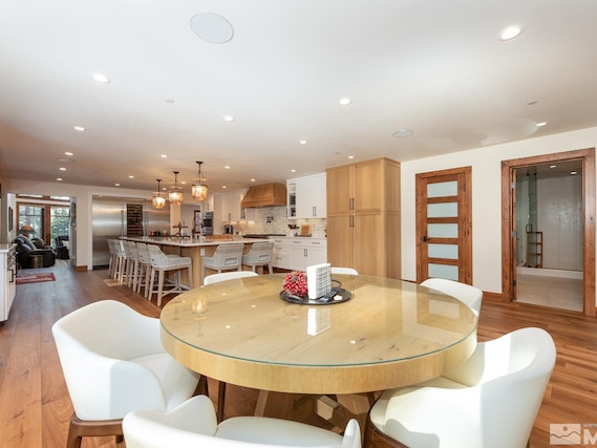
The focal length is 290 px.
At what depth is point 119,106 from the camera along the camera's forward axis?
2.86 metres

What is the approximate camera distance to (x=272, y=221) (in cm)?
837

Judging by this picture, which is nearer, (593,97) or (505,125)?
(593,97)

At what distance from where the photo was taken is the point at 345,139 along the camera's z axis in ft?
12.9

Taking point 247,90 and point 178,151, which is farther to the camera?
point 178,151

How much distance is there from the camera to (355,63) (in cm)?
211

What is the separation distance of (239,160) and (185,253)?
1.86 meters

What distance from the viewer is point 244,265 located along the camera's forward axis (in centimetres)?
536

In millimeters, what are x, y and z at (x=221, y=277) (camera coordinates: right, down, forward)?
(-586, 409, 2197)

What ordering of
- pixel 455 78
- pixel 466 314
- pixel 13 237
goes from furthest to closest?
pixel 13 237, pixel 455 78, pixel 466 314

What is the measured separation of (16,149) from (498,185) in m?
7.28

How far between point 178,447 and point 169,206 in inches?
374

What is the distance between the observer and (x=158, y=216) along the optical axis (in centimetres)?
888

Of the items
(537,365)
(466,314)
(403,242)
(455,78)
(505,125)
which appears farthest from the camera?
(403,242)

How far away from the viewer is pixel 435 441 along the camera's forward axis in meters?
0.89

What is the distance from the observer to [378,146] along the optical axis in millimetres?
4259

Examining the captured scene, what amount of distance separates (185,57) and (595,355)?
4.11 m

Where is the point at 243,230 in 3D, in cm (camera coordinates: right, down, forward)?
(-176, 20, 925)

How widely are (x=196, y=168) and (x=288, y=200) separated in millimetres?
2436

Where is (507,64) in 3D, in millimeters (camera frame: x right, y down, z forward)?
(1545, -1180, 2107)

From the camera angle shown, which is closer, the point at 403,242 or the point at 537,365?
the point at 537,365

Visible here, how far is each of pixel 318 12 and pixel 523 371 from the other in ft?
6.09

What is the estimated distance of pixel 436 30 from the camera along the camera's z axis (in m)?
1.75
